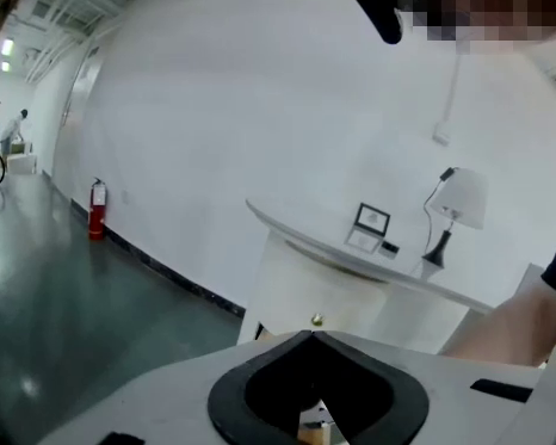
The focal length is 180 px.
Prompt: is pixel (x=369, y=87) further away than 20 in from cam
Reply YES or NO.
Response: YES

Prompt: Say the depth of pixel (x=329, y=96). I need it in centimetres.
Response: about 74 cm

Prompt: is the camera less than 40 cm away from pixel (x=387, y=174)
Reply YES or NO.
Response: NO

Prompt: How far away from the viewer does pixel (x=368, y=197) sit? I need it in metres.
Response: about 0.74 m

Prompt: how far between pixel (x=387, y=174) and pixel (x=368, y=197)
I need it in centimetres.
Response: about 14 cm

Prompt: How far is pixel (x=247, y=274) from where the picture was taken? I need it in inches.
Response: about 36 in

